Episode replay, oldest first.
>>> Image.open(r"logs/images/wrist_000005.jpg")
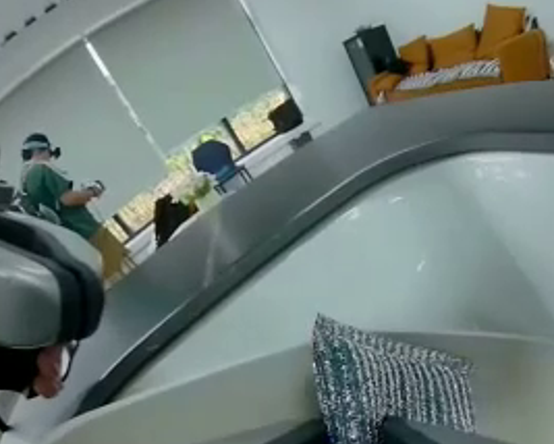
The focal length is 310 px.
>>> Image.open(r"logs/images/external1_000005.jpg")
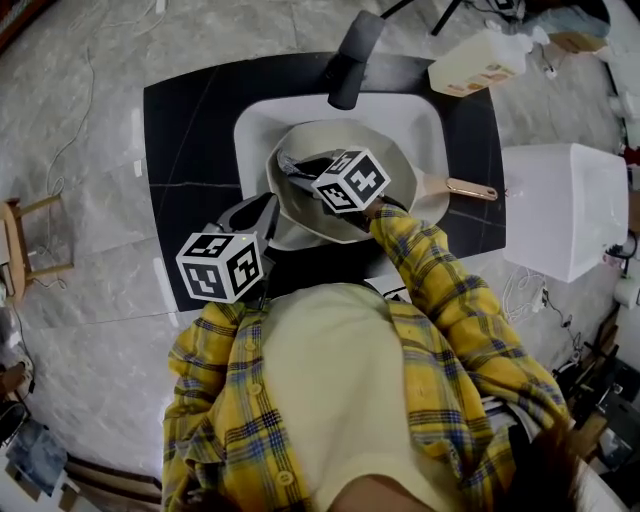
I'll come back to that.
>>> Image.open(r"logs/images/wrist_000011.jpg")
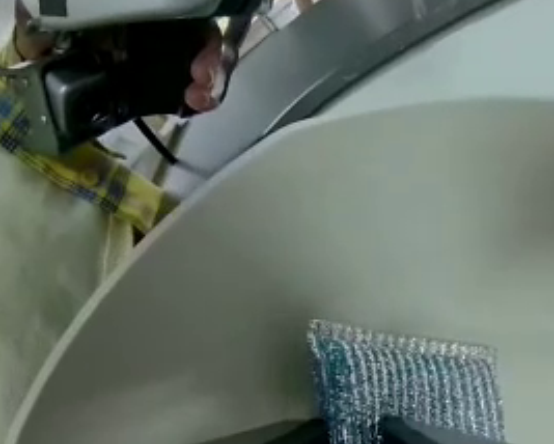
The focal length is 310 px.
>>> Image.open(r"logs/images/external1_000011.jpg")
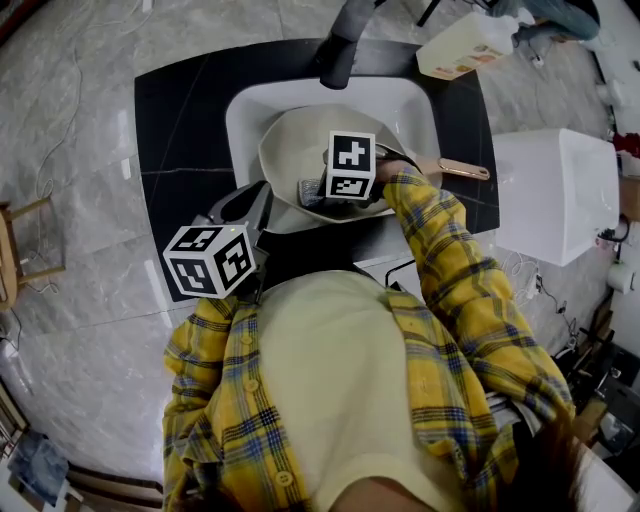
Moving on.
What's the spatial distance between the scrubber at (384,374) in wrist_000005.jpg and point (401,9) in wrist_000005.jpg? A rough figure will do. 3.6m
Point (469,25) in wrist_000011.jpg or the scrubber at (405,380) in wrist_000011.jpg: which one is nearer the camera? the scrubber at (405,380) in wrist_000011.jpg
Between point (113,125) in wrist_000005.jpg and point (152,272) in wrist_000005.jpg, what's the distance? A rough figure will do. 3.5m
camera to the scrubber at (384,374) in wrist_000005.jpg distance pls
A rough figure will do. 0.1m
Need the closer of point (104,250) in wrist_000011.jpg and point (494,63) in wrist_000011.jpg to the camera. point (494,63) in wrist_000011.jpg
